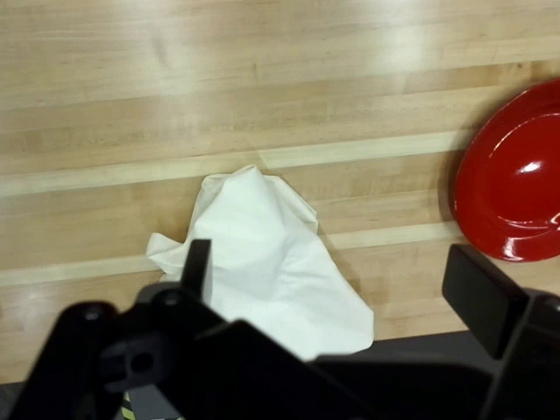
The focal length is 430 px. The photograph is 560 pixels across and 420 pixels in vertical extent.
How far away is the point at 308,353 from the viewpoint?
61.6cm

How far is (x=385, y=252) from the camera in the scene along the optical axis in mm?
628

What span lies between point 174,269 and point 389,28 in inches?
15.25

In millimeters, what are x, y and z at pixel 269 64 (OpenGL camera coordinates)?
(-13, 168, -494)

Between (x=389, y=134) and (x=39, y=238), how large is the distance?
0.472m

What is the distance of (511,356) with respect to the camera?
0.091m

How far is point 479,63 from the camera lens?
530 mm

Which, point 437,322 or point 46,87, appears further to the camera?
point 437,322

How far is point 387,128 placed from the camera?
0.547 meters

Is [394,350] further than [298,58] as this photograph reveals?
Yes

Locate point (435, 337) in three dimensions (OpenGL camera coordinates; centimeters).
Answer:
(25.2, -20.8, -71.5)

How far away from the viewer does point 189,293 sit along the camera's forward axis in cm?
11.7

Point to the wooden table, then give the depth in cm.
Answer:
(54, 134), 48.9 cm

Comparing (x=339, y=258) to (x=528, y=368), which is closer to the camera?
(x=528, y=368)

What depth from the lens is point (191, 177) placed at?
53.8cm

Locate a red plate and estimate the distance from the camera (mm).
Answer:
[543,175], 597 mm

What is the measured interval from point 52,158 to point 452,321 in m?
0.629

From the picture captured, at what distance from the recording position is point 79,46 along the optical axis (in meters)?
0.455

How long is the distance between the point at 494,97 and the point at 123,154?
0.465 m
